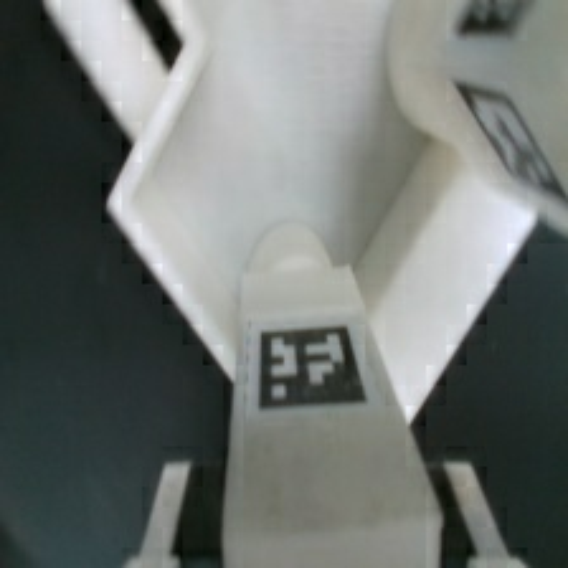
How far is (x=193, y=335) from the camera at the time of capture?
0.144 m

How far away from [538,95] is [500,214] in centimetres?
5.9

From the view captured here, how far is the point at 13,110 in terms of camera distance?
4.95 inches

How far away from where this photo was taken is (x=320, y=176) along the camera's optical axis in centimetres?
13.7

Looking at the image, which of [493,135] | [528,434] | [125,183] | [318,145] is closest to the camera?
[493,135]

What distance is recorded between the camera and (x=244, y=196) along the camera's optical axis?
5.33 inches

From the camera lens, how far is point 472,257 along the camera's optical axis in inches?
4.61

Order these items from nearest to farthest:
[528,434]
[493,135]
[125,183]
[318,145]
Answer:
[493,135], [125,183], [318,145], [528,434]

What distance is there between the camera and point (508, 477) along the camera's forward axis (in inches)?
6.56

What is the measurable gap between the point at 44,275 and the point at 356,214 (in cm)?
10.7

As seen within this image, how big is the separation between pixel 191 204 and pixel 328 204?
47mm

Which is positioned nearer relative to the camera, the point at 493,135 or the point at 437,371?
the point at 493,135

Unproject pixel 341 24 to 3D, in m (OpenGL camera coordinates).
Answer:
(0.017, 0.046, -0.129)

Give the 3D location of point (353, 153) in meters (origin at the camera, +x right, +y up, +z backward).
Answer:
(0.022, 0.024, -0.136)

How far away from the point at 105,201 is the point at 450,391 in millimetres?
132

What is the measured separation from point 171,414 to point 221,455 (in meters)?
0.021

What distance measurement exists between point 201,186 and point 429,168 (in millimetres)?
75

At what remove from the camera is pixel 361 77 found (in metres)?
0.132

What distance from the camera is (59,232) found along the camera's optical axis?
13.3 centimetres

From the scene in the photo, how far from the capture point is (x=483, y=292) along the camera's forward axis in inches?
4.68

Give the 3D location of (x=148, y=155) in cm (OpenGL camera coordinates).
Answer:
(-3.7, 1.8, -10.5)

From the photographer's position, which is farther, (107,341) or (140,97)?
(107,341)

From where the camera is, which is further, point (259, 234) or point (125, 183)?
point (259, 234)
